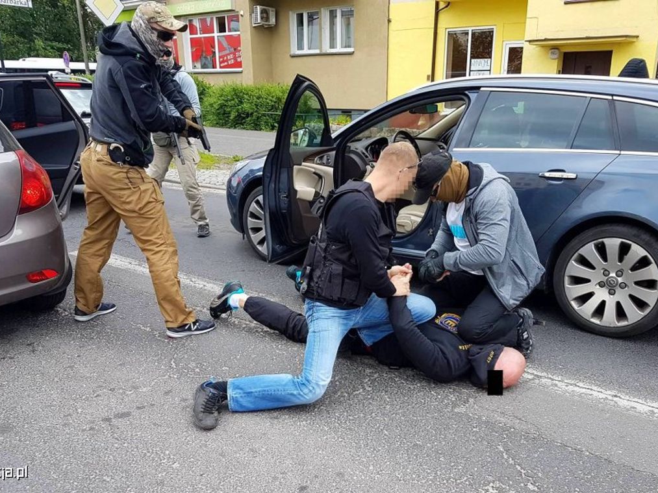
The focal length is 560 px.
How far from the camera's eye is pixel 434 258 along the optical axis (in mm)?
3572

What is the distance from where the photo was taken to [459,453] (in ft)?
8.13

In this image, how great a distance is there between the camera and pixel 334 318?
2.83 m

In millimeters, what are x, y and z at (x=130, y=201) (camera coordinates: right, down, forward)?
(-1193, -272, 3378)

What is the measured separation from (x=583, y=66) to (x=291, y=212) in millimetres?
11751

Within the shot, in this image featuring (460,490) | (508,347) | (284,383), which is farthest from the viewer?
(508,347)

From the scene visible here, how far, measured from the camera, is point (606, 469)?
7.74ft

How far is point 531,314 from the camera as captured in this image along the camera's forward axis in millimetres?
3520

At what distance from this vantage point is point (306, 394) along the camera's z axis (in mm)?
2706

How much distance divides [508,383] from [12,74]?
4824 millimetres

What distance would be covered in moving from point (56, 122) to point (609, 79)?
5.74 m

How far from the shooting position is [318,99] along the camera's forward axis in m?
4.58

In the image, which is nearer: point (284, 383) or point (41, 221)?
point (284, 383)

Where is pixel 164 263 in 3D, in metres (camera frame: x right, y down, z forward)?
(-1.00, 0.10, 3.43)

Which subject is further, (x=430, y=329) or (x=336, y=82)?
(x=336, y=82)

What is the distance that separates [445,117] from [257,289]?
2.36 m

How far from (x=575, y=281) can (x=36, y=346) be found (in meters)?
3.41

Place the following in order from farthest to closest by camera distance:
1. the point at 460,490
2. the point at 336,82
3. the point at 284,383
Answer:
the point at 336,82
the point at 284,383
the point at 460,490

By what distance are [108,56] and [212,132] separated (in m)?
13.4

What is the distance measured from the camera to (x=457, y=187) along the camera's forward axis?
125 inches

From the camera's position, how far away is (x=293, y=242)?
14.6 feet

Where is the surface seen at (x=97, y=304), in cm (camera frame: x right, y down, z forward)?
(-159, 40, 385)

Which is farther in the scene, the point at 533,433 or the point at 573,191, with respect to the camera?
the point at 573,191
